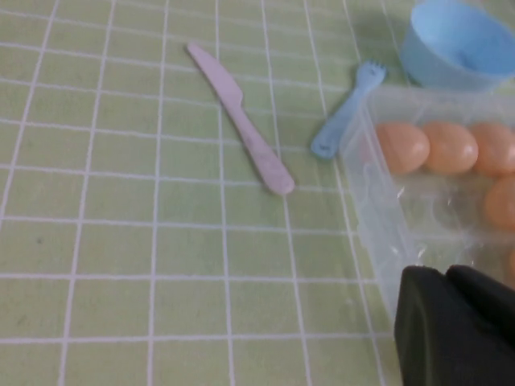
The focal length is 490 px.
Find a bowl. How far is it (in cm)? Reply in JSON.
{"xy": [456, 48], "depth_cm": 53.8}
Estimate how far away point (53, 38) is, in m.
0.42
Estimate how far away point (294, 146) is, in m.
0.41
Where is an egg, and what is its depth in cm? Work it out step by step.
Position in the image: (405, 145)
Endpoints: (397, 122), (413, 171)
Size in the image = sqrt((413 - 397)**2 + (171 - 122)**2) = 52 px
True size ~ 4.1 cm
Depth = focal length * true size / size in the image = 490 * 4.1 / 52 = 38.6 cm
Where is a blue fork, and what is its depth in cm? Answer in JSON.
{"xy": [371, 74], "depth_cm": 47.5}
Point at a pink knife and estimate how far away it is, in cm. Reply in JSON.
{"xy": [276, 177], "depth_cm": 37.9}
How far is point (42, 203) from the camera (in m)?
0.33
